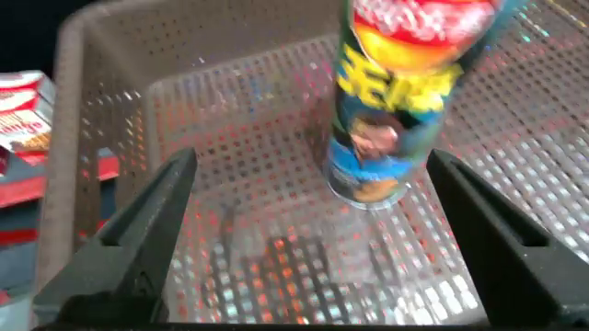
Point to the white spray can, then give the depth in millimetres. I'd need a view that shows the white spray can, and this one doesn't.
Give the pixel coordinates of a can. (396, 101)
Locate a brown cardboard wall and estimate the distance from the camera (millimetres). I don't see the brown cardboard wall anywhere in the frame.
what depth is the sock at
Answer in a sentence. I'd need a view that shows the sock, and this one doesn't.
